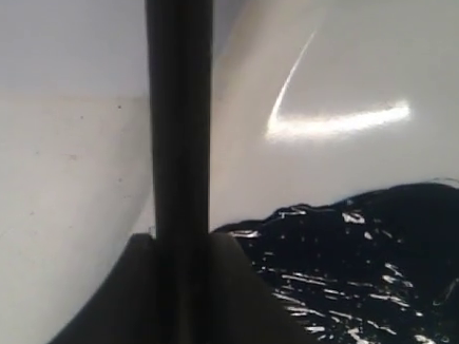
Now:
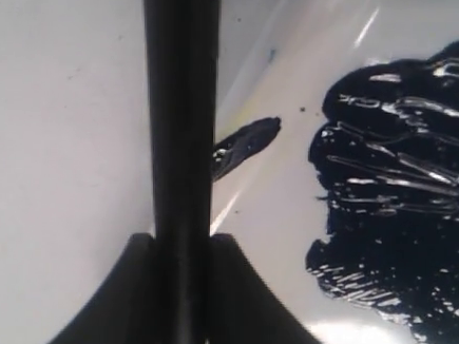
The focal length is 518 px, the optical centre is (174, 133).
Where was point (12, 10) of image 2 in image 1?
out of view
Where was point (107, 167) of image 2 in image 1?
[28, 312]
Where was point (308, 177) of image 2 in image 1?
hidden
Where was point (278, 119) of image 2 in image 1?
hidden
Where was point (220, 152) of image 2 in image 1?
hidden
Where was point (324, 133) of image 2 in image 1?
hidden
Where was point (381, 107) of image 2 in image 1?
hidden
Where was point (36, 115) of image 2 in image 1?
out of view
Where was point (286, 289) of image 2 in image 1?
out of view
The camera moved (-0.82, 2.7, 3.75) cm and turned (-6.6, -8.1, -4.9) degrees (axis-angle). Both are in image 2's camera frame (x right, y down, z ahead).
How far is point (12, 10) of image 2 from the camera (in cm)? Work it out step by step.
Same point in image 1: out of view, so can't triangulate
Depth ≈ 13.2 cm
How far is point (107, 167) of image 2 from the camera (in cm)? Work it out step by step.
Same point in image 1: (28, 312)
Lens distortion: small
With the camera's turn undone = (28, 312) rotated by (6.6, 8.1, 4.9) degrees = (96, 234)
Shift in y = 234 - 167 = 67 px
Pixels from centre = 234 - 133 = 101 px
Depth = (focal length × move down - pixels from centre × move ahead) / shift = (518 × 2.7 - 101 × 3.75) / 67 = (1398.6 - 378.75) / 67 = 1019.85 / 67 = 15.2 cm
